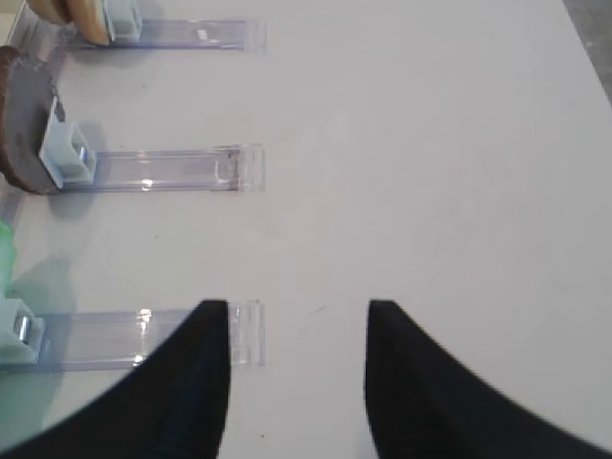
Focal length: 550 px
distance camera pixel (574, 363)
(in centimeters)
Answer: 32.3 centimeters
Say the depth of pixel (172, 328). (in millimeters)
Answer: 327 millimeters
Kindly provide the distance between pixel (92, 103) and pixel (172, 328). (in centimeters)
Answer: 20.4 centimeters
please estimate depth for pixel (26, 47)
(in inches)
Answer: 17.8 inches
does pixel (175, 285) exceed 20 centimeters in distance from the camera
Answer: yep
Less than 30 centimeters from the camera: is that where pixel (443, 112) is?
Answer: nope
